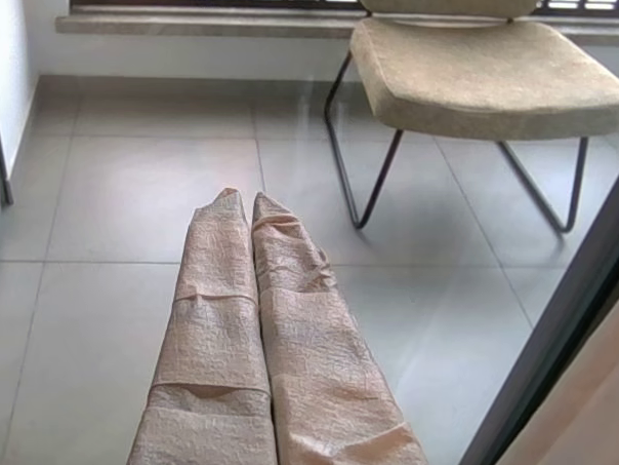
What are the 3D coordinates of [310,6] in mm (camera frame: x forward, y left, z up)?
(2103, 6, 684)

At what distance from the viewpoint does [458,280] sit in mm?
1663

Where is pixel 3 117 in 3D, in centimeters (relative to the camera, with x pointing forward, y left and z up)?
(156.9, 75.5, 28.5)

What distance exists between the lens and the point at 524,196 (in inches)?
75.76

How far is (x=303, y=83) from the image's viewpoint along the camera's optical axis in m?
2.183

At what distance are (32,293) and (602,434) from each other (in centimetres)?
117.7

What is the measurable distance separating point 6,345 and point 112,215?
46.0cm

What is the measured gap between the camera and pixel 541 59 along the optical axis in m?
1.739

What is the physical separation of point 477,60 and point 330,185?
18.60 inches

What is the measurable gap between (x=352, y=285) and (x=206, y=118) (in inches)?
29.35

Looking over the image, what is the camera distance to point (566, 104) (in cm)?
158.8

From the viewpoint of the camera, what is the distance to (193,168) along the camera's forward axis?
184.3 cm

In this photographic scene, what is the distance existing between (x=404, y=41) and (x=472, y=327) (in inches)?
28.51

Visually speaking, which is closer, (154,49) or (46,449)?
(46,449)

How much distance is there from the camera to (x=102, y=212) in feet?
5.463

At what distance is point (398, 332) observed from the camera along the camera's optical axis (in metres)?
1.529

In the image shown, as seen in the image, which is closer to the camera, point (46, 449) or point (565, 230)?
point (46, 449)

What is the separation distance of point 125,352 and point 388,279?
0.646m

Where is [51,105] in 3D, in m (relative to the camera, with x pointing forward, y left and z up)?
(1.950, 0.780, 0.385)

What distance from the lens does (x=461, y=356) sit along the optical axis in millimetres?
1498

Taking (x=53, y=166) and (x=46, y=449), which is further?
(x=53, y=166)
